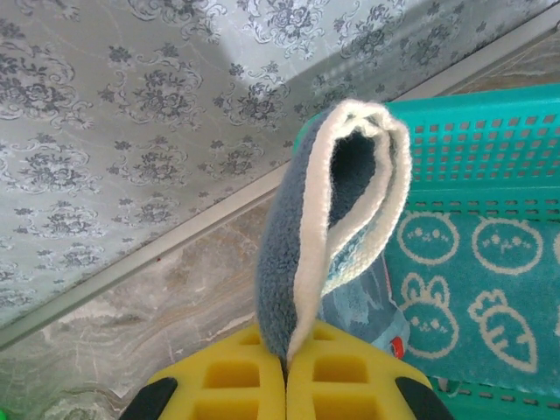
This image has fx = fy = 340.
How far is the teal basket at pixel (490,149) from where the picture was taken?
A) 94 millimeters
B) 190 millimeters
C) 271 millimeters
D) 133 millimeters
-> C) 271 millimeters
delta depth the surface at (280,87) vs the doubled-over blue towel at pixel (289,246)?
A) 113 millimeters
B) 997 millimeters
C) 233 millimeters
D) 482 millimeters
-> C) 233 millimeters
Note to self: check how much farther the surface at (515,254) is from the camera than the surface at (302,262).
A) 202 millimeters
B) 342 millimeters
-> A) 202 millimeters
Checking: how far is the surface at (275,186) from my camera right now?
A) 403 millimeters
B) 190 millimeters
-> A) 403 millimeters
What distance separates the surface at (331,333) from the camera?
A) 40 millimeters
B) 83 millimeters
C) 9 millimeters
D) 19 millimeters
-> B) 83 millimeters
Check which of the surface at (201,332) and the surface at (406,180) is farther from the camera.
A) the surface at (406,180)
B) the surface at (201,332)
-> B) the surface at (201,332)
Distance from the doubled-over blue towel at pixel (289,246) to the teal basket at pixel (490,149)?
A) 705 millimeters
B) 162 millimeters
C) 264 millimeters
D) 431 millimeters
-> C) 264 millimeters
